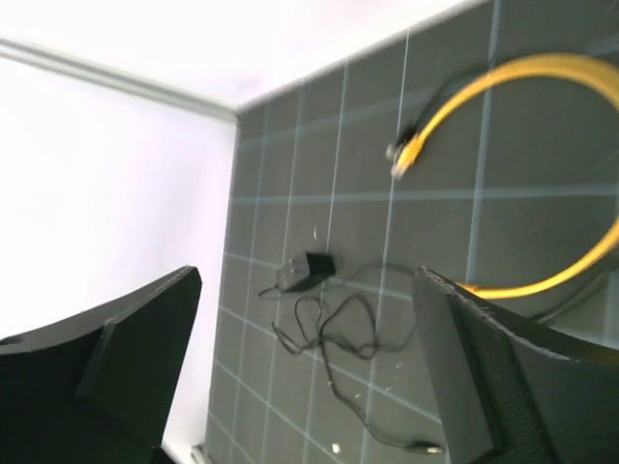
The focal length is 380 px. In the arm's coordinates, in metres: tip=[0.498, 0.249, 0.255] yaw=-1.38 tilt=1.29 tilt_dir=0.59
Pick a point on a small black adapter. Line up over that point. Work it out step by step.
Small black adapter: pixel (305, 269)
Where the gripper would land: (554, 296)
Error right in the picture ≈ -0.262 m
Error up in the picture ≈ 0.040 m
Picture right, in the arm's axes = (cos(yaw), sin(yaw)) = (cos(-1.38), sin(-1.38)) = (0.190, -0.982)
Picture up, in the arm's axes = (-sin(yaw), cos(yaw)) = (0.982, 0.190)
Move = error right × picture right + error up × picture up = -0.262 × (0.190, -0.982) + 0.040 × (0.982, 0.190) = (-0.011, 0.265) m
New position = tip + move = (0.498, 0.249) + (-0.011, 0.265) = (0.487, 0.514) m
Distance to move = √((-0.011)² + 0.265²) = 0.265 m
Lined up already (within 0.02 m)? 0.265 ≥ 0.02, so no
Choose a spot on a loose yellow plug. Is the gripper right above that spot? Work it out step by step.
Loose yellow plug: pixel (404, 157)
Where the gripper would land: (554, 296)
Error right in the picture ≈ -0.118 m
Error up in the picture ≈ 0.148 m
Picture right, in the arm's axes = (cos(yaw), sin(yaw)) = (cos(-1.38), sin(-1.38)) = (0.190, -0.982)
Picture up, in the arm's axes = (-sin(yaw), cos(yaw)) = (0.982, 0.190)
Move = error right × picture right + error up × picture up = -0.118 × (0.190, -0.982) + 0.148 × (0.982, 0.190) = (0.123, 0.144) m
New position = tip + move = (0.498, 0.249) + (0.123, 0.144) = (0.621, 0.393) m
Distance to move = √(0.123² + 0.144²) = 0.189 m
Lined up (within 0.02 m)? 0.189 ≥ 0.02, so no
